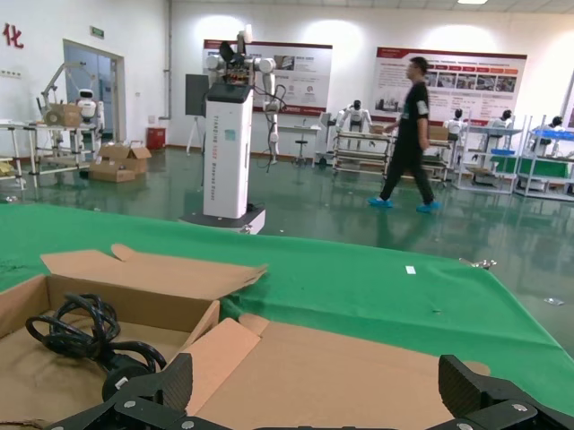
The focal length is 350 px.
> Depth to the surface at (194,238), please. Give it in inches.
30.9 inches
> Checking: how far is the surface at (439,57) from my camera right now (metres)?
6.260 metres
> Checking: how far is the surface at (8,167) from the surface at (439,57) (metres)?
6.744 metres
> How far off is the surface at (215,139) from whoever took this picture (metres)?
2.485 metres
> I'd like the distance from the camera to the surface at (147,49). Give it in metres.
6.597 metres
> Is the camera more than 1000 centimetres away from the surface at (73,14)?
No
